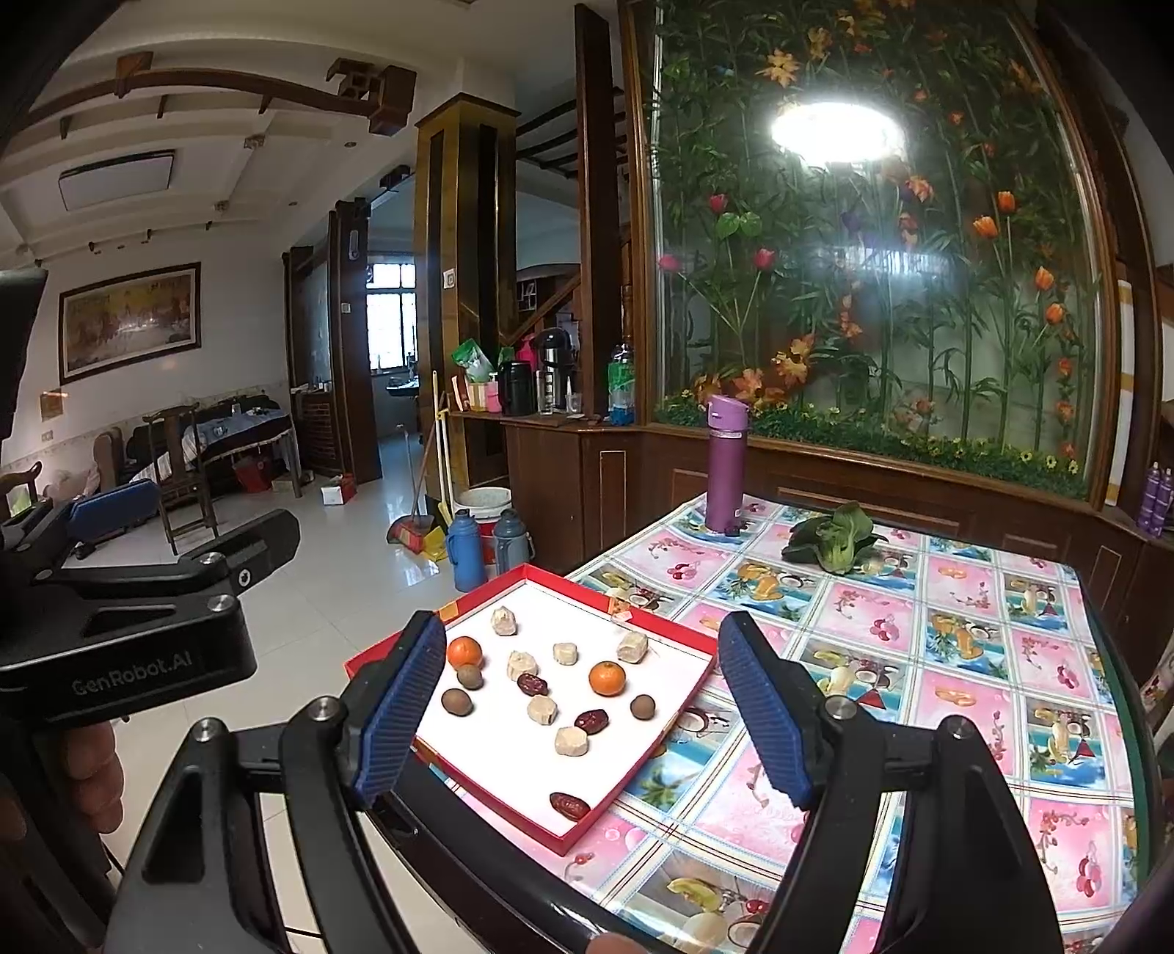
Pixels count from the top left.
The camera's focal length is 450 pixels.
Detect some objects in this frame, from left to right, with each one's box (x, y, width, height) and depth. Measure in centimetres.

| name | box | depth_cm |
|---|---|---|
| red and white tray | [416, 564, 301, 291] | 29.6 |
| brown round nut | [441, 688, 32, 29] | 33.6 |
| blue thermos | [445, 510, 42, 82] | 184.3 |
| brown round nut | [456, 664, 28, 27] | 36.5 |
| white bucket | [456, 487, 56, 36] | 208.2 |
| beige dried fruit | [491, 606, 26, 30] | 44.0 |
| blue thermos | [493, 508, 40, 67] | 183.7 |
| beige dried fruit | [507, 651, 32, 31] | 38.4 |
| red dried date | [517, 673, 32, 23] | 36.1 |
| beige dried fruit | [527, 696, 31, 30] | 33.6 |
| red dried date | [550, 792, 40, 29] | 24.8 |
| beige dried fruit | [553, 642, 25, 24] | 40.6 |
| beige dried fruit | [555, 727, 34, 30] | 30.6 |
| red dried date | [574, 709, 36, 26] | 32.5 |
| beige dried fruit | [616, 631, 33, 33] | 40.4 |
| brown round nut | [630, 694, 26, 27] | 34.0 |
| purple water bottle | [705, 396, 43, 140] | 65.5 |

